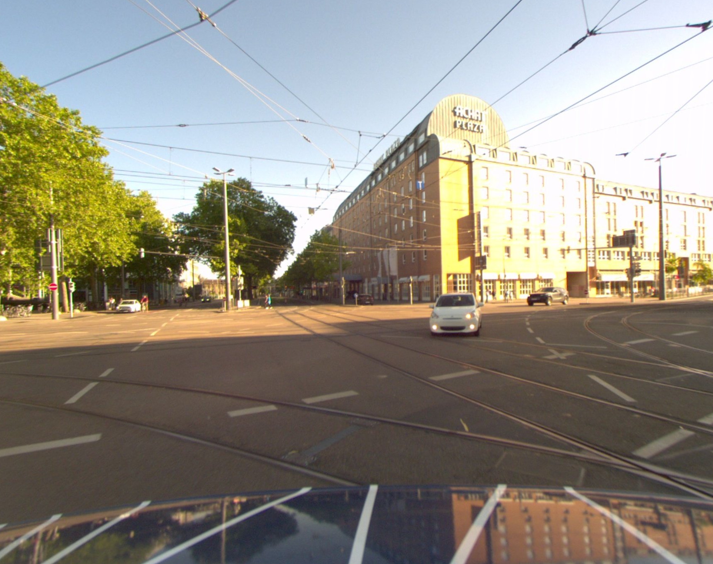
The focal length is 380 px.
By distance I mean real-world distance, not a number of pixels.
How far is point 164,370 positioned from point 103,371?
4.91 feet

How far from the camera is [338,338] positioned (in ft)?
45.4

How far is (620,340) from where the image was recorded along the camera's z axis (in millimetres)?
11499

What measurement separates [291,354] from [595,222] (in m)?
67.7

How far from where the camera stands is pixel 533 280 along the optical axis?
183 ft

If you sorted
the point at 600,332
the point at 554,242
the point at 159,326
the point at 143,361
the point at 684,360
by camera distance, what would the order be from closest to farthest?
1. the point at 684,360
2. the point at 143,361
3. the point at 600,332
4. the point at 159,326
5. the point at 554,242

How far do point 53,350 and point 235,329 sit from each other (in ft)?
22.7

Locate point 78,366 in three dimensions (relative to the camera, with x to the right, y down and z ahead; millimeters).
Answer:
(-6973, 2143, 9856)

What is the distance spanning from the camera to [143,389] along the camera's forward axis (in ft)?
23.6

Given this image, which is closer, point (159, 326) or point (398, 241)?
point (159, 326)

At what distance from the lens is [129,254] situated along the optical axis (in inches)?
1906

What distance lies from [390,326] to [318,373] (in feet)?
34.6

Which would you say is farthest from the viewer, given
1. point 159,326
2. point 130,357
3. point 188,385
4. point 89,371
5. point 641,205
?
point 641,205

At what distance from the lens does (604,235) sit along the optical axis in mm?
63023

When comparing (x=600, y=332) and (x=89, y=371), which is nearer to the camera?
(x=89, y=371)

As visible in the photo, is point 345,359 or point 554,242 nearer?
point 345,359

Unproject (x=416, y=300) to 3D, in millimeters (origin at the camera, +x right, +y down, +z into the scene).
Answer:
(9494, 2841, 58215)

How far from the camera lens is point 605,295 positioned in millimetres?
72012

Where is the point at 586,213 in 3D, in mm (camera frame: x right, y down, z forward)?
(38157, -11284, 61280)

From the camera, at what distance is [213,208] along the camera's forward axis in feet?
216

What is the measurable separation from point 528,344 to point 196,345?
10.8 metres

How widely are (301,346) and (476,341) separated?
222 inches

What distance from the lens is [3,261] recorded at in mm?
31666
